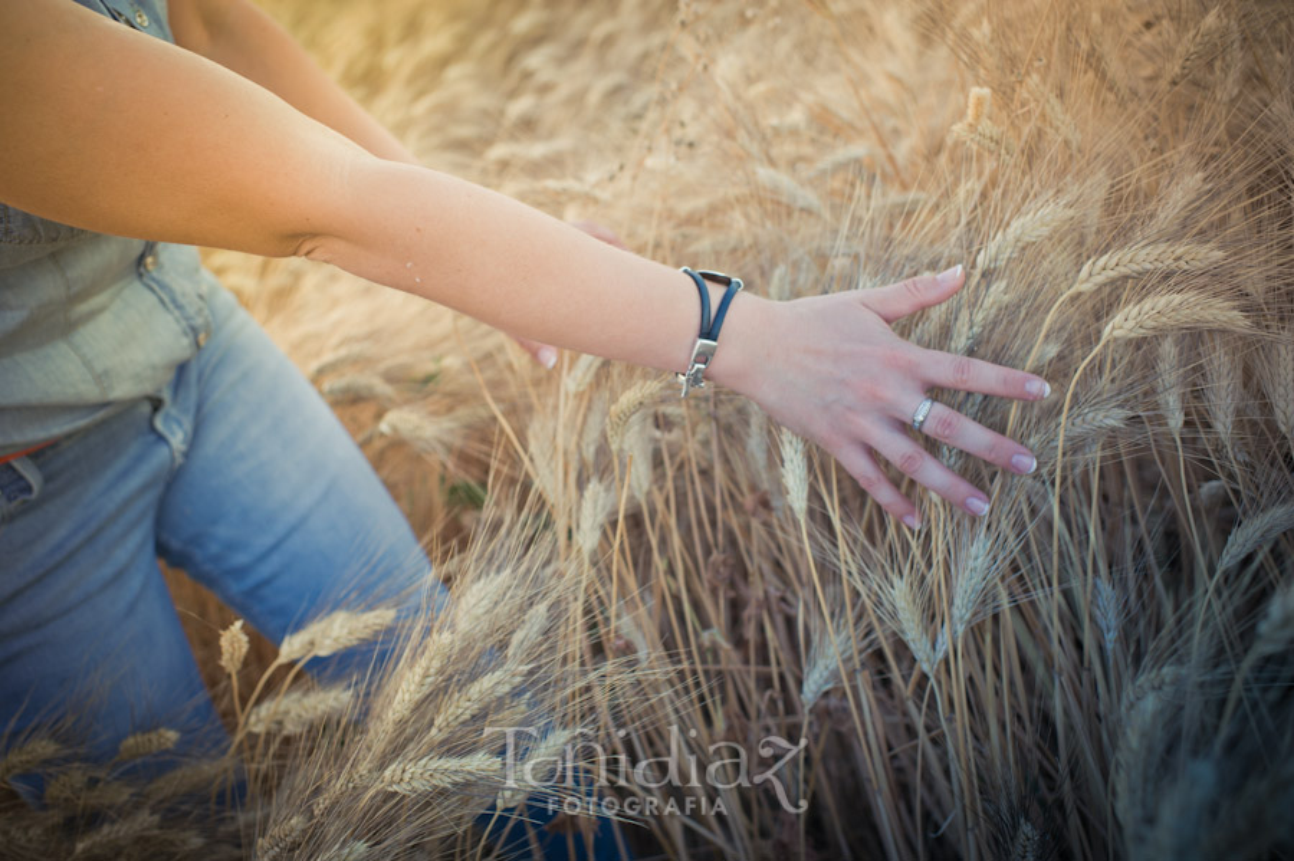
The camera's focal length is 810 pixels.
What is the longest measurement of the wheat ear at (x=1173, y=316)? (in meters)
Around 0.068 m, longest side.
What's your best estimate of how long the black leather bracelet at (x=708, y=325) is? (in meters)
It measures roughly 0.068 m.
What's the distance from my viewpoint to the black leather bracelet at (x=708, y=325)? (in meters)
Looks like 0.421 m.
